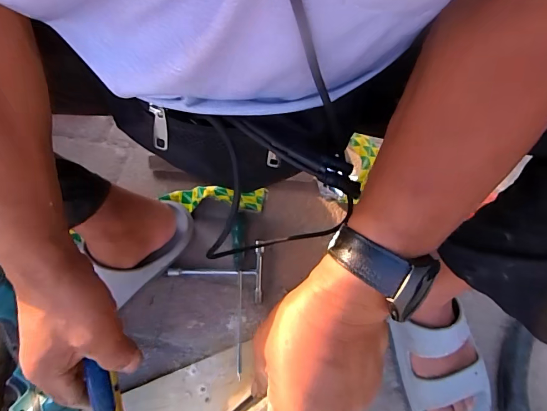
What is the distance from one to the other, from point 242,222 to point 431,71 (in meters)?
0.42

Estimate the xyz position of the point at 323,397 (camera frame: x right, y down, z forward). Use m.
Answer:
(0.031, 0.118, 0.231)

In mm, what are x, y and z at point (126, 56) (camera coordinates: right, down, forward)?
(-97, -99, 248)

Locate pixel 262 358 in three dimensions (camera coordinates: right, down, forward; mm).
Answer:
(-8, 107, 262)

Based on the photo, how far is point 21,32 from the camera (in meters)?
0.27

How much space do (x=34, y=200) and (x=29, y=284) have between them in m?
0.06

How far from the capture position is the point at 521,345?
53.1 cm

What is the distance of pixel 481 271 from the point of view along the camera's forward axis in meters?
0.40

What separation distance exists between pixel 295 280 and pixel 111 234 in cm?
27.1

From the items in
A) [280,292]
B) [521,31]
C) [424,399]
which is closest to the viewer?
[521,31]

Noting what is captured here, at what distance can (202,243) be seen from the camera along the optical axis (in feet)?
1.96

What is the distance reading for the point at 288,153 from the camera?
0.27 m

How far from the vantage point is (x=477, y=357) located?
50.2cm

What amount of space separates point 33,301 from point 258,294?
0.33 m

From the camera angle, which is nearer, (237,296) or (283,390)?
(283,390)

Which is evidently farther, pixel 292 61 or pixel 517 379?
pixel 517 379

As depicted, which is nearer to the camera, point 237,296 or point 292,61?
point 292,61

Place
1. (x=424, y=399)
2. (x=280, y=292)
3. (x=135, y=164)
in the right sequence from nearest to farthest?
(x=424, y=399)
(x=280, y=292)
(x=135, y=164)

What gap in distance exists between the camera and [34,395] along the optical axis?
44.5 centimetres

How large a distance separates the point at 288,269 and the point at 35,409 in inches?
14.27

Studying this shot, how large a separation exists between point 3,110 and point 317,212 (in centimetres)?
45.9

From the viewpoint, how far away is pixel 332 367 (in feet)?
0.77

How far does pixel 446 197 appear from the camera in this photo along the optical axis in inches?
8.54
